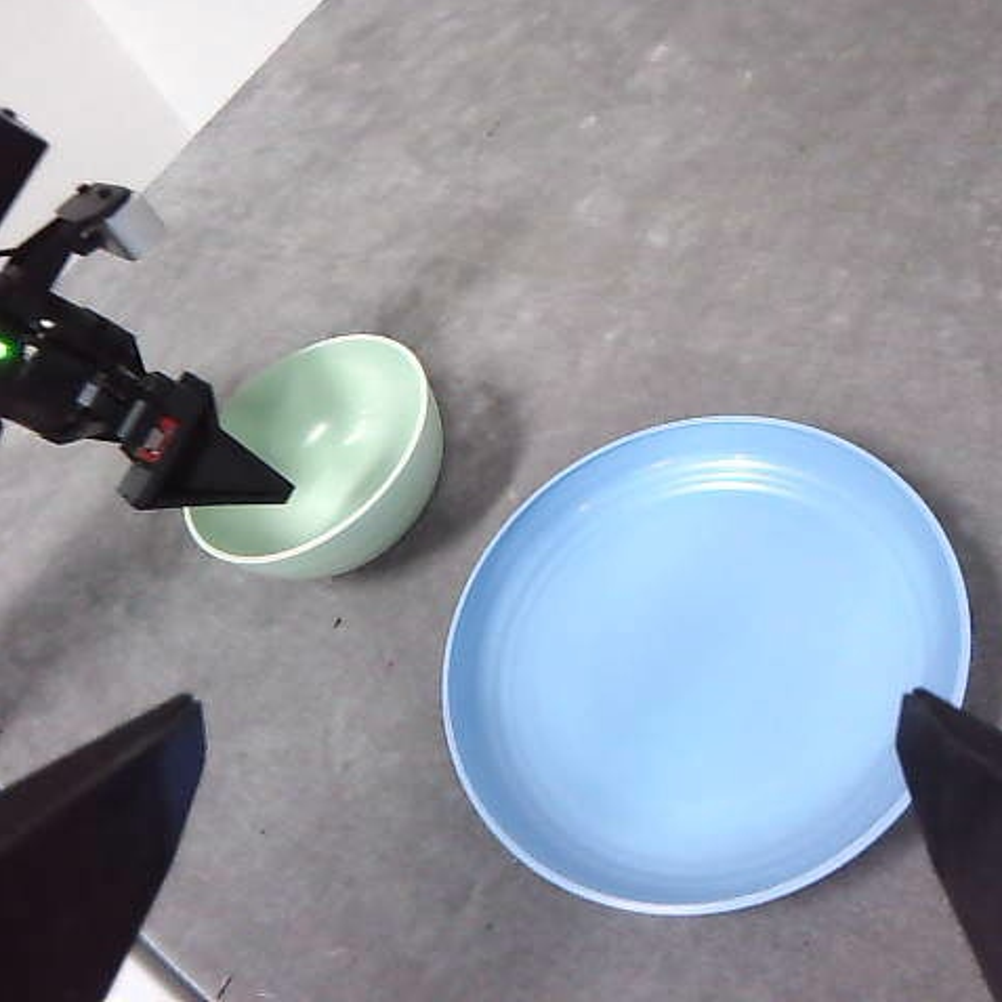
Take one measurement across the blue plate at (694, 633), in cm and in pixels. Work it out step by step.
Physical size: about 19.5 cm
Edges: (582, 894), (822, 432)
Apparent size = sqrt((822 - 582)^2 + (894 - 432)^2) = 521 px
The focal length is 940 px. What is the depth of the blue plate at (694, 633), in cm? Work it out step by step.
Distance = focal length * physical size / apparent size = 940 * 19.5 / 521 = 35.2 cm
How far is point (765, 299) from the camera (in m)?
0.466
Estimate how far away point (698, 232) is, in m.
0.513
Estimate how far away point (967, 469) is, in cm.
37.4
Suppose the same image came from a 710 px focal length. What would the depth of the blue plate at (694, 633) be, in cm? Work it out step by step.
Distance = focal length * physical size / apparent size = 710 * 19.5 / 521 = 26.6 cm
